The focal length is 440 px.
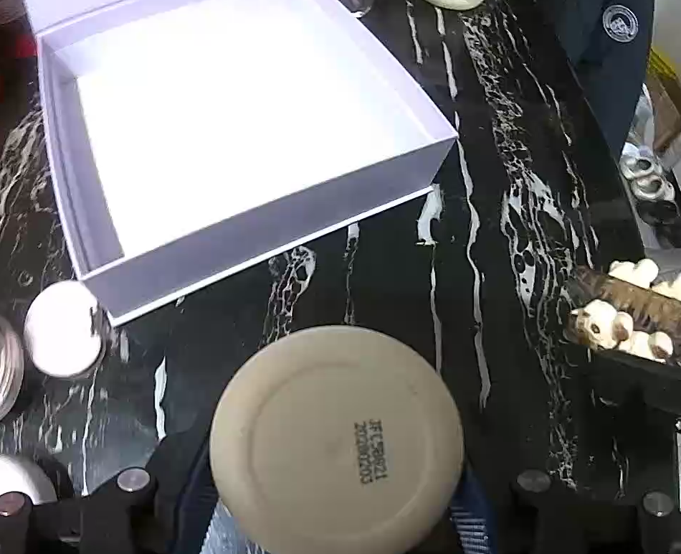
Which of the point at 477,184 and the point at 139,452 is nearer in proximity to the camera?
the point at 139,452

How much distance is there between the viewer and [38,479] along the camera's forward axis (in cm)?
17.7

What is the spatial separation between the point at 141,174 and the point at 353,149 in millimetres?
135

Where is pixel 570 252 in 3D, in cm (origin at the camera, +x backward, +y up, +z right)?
(-27.7, 1.7, 15.9)

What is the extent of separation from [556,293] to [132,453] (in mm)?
274

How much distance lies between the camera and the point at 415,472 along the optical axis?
0.081 m

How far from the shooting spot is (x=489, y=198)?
28.7 centimetres

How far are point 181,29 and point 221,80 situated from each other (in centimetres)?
6.3

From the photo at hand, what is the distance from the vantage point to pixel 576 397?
238 mm

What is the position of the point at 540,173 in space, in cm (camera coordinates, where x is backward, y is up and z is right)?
(-30.2, 7.8, 15.0)

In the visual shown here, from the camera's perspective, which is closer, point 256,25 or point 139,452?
point 139,452

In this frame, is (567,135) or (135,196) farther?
(567,135)

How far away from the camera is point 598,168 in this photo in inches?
12.31

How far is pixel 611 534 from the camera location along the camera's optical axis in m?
0.060

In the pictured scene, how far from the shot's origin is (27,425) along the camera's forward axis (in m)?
0.205

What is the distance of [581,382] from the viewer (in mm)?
242

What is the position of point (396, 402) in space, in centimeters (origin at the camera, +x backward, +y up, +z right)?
(-8.6, -2.5, 1.1)

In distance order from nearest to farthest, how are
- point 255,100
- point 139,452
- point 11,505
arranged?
1. point 11,505
2. point 139,452
3. point 255,100

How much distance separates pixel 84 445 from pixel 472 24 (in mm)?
463

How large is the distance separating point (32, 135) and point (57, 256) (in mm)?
123

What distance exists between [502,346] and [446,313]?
1.58 inches

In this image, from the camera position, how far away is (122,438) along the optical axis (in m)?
0.212

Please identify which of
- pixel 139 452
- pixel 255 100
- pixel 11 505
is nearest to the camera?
pixel 11 505
